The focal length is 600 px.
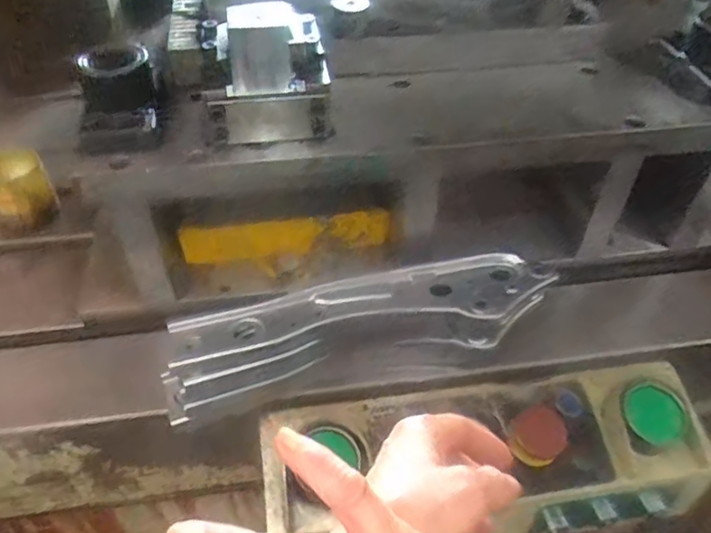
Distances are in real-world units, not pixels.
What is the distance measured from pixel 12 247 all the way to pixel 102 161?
0.35m

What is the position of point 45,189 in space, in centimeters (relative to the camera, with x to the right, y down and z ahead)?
(-44.1, -11.0, 86.0)

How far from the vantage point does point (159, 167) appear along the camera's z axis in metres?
0.63

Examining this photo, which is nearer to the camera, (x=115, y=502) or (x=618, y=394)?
(x=618, y=394)

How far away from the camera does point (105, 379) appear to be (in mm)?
727

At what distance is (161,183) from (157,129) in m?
0.06

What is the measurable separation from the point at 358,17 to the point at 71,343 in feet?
1.72

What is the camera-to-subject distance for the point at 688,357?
85.5 centimetres

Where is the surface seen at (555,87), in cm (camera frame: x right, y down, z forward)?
(24.1, -21.6, 72.8)

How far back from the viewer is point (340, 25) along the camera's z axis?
71.1cm

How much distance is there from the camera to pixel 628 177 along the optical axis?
0.72 meters

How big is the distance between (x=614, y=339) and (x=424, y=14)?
50.1 cm

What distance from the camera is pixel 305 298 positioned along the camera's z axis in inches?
26.71

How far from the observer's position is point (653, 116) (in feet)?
2.25

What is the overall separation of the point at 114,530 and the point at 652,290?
84.3cm

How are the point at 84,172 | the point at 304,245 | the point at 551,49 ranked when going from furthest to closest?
1. the point at 551,49
2. the point at 304,245
3. the point at 84,172

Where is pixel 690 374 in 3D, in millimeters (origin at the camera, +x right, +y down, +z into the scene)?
(491, 158, 886)

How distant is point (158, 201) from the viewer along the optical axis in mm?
649

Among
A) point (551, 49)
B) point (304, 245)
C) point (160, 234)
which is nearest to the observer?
point (160, 234)

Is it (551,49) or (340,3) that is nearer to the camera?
(340,3)

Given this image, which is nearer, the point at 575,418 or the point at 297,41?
the point at 297,41

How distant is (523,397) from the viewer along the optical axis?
720mm

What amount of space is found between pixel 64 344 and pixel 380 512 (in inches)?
24.44
